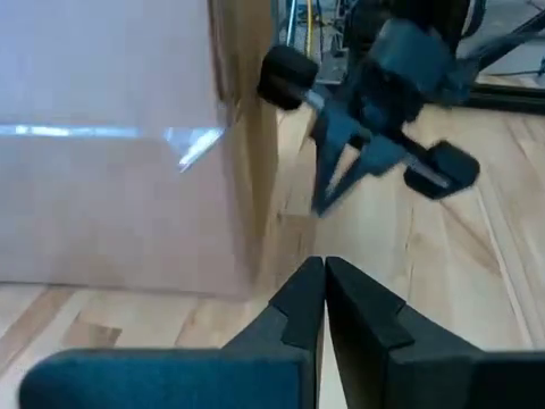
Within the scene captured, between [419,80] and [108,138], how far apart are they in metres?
0.208

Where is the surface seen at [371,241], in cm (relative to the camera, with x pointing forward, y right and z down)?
(37.8, 10.4, 3.8)

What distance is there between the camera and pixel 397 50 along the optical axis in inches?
9.62

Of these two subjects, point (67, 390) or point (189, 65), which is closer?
point (67, 390)

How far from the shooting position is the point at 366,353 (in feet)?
0.219

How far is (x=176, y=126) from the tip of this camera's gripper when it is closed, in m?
0.159

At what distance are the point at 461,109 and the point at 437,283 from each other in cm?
41.0

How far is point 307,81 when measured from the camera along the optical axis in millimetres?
286

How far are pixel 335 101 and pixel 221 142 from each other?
10.6cm

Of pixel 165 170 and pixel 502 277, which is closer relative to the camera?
pixel 165 170

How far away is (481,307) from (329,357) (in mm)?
146

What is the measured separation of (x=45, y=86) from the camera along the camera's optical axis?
227mm

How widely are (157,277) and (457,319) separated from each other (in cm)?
25.9

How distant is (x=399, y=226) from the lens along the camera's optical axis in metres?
0.394

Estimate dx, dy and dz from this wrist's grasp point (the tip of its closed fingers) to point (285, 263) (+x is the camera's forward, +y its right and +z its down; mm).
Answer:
(247, -3, 36)

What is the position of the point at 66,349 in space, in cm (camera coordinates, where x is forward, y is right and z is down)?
(29.2, -16.0, 11.3)

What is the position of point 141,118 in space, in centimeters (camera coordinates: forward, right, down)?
(23.2, -8.1, -5.3)

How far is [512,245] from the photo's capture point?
368mm

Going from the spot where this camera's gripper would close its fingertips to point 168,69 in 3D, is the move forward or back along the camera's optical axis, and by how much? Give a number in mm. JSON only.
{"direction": "forward", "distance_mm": 106}

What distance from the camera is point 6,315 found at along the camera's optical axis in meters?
0.317

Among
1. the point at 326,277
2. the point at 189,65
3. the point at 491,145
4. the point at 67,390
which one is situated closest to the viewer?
the point at 67,390

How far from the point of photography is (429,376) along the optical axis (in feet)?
0.141

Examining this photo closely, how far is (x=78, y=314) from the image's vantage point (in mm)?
316

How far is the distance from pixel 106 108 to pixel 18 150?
0.247 feet

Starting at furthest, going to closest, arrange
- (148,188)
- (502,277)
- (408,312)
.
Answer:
(502,277), (148,188), (408,312)

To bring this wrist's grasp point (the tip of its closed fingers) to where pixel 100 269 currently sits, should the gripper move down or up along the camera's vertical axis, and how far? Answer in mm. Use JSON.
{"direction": "down", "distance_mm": 36}

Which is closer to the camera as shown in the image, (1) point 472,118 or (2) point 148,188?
(2) point 148,188
